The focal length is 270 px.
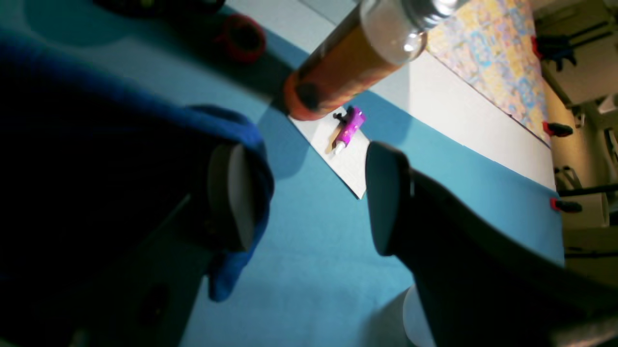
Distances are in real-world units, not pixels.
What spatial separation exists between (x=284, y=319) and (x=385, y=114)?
12.07 inches

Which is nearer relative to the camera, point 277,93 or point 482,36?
point 277,93

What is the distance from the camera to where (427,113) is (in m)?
0.46

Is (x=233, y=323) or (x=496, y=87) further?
(x=496, y=87)

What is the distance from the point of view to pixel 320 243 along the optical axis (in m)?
0.29

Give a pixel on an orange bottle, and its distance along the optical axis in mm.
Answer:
[347,62], 222 mm

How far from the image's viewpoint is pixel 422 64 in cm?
49.2

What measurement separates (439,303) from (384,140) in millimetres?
335

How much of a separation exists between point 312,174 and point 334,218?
0.06m

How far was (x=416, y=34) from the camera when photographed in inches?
7.67

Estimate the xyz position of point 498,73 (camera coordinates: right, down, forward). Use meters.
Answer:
(0.497, -0.264, 0.692)

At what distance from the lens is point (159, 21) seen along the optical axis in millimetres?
253

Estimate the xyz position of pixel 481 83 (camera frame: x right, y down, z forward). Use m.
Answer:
(0.403, -0.213, 0.619)

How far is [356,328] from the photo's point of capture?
295mm

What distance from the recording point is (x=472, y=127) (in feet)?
1.79

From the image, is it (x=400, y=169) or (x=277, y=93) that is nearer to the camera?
(x=400, y=169)

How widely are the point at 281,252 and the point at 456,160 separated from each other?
0.38 m

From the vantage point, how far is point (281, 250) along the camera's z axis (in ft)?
0.88
